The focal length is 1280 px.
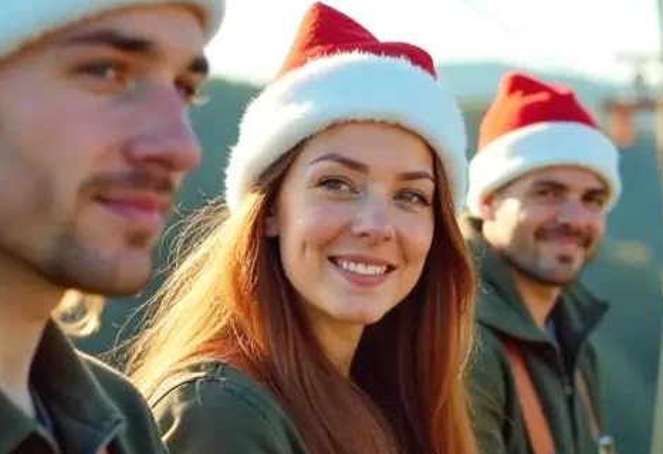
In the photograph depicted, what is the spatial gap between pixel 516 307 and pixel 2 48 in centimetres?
275

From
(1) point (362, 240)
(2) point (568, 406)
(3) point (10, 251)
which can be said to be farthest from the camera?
(2) point (568, 406)

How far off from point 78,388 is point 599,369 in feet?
10.4

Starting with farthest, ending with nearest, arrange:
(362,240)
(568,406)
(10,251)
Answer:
(568,406) → (362,240) → (10,251)

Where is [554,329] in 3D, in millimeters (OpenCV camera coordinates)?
(800, 369, 4589)

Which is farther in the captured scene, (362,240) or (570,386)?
(570,386)

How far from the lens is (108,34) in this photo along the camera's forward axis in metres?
1.77

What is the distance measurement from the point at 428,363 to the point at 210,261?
2.00 ft

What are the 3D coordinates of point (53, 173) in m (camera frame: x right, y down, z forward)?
(-0.36, -0.07, 1.69)

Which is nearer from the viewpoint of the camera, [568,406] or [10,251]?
[10,251]

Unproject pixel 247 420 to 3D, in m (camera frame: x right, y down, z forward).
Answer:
(-0.17, 0.39, 2.55)

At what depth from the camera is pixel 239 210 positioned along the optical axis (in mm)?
3087

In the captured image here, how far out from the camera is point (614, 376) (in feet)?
253

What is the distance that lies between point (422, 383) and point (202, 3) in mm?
1543

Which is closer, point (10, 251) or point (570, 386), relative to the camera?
point (10, 251)

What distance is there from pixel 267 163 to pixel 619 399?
237 feet

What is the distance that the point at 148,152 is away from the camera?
1.75 m

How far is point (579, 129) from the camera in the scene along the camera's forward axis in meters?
4.89

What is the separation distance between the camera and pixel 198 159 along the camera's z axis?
176 cm

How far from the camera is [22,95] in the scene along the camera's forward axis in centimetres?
172

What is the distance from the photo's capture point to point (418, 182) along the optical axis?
122 inches

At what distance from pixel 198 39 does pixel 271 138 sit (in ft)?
3.72

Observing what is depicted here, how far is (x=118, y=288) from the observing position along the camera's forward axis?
1.73m
